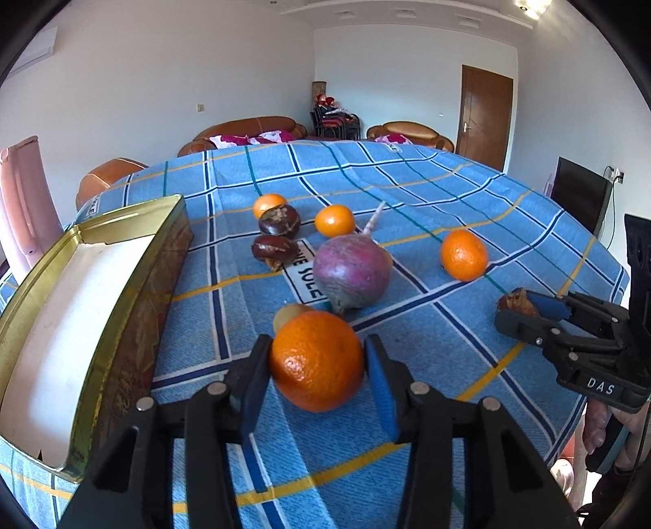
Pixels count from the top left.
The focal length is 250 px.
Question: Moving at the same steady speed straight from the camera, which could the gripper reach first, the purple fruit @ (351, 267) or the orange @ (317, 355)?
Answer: the orange

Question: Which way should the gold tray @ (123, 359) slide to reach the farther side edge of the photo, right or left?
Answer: right

